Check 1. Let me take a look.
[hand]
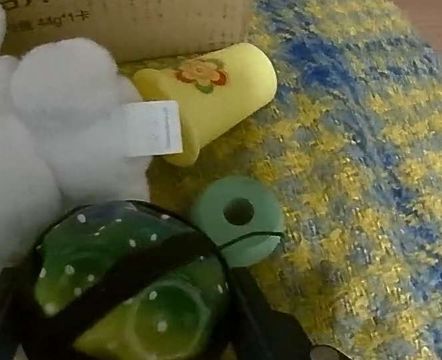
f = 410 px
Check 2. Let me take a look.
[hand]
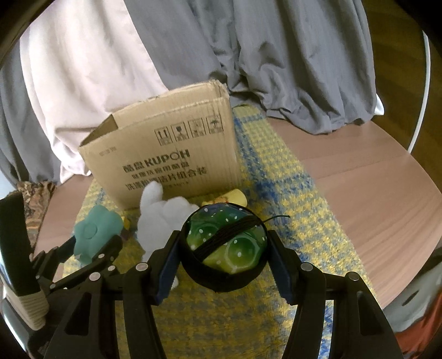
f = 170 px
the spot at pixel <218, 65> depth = 0.374 metres
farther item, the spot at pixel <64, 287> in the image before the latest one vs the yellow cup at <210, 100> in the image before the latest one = the yellow cup at <210, 100> in the image before the latest one
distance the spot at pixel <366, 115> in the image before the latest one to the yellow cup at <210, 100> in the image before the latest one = 0.086 metres
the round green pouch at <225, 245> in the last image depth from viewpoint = 0.088 metres
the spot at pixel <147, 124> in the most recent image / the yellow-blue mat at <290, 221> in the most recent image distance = 0.226 metres
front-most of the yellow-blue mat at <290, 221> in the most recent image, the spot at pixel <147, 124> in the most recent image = the spot at pixel <147, 124> in the most recent image
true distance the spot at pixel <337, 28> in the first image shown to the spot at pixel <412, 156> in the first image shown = 0.094 metres
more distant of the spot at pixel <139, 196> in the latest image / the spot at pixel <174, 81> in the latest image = the spot at pixel <174, 81> in the latest image
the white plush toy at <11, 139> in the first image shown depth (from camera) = 0.111 metres
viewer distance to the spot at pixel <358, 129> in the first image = 0.188 metres
